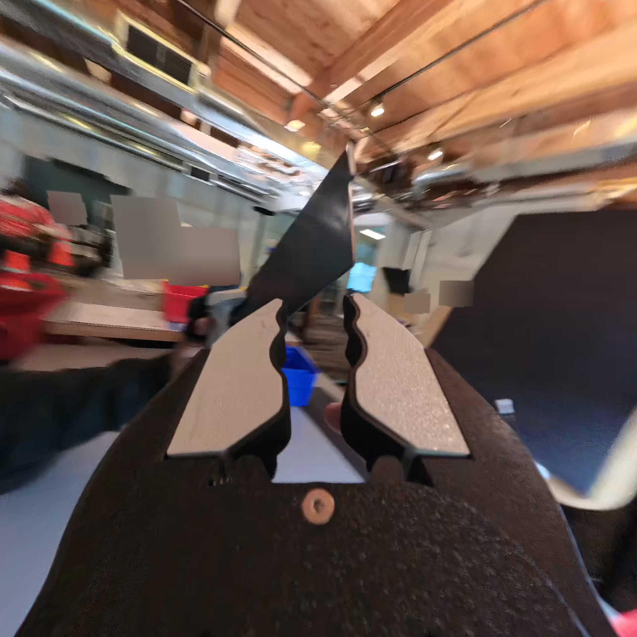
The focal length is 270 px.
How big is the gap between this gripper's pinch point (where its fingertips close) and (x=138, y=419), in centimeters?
9.4

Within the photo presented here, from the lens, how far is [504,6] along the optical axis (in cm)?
212.8

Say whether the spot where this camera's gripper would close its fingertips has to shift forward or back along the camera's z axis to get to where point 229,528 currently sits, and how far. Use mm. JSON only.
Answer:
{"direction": "back", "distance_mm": 97}

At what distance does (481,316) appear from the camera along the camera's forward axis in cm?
50.4

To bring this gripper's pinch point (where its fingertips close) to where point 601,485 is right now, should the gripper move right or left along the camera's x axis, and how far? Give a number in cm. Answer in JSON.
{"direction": "right", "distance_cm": 32.1}

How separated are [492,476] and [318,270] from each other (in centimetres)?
12.4

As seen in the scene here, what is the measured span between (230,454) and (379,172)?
5.531m

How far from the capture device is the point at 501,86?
271.7 centimetres

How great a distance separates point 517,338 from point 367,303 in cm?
44.9

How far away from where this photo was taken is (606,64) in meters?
2.081

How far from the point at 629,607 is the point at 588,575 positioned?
0.443 feet

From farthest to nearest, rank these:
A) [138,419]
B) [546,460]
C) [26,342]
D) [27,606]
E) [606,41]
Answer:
[606,41] → [26,342] → [546,460] → [27,606] → [138,419]

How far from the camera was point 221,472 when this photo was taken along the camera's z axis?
0.206 ft

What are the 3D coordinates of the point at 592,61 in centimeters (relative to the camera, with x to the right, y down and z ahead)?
(221.0, -207.4, 215.7)

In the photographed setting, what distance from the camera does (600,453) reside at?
31.5cm

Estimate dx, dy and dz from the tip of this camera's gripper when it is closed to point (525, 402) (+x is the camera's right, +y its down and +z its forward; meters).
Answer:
(0.303, 0.131, 0.246)

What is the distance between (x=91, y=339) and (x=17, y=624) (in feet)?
2.291

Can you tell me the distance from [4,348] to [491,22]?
3774mm

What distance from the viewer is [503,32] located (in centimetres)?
231.6

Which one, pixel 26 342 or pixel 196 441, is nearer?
pixel 196 441

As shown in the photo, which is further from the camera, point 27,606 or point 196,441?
point 27,606

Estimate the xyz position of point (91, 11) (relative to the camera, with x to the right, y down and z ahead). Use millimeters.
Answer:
(-2026, -2732, 2381)

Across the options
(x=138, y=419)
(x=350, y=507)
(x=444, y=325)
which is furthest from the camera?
(x=444, y=325)

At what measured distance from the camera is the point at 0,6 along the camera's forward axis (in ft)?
7.470

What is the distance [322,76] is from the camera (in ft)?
10.632

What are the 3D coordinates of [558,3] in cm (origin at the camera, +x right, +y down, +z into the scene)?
(181.3, -237.7, 201.9)

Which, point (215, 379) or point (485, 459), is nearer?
point (485, 459)
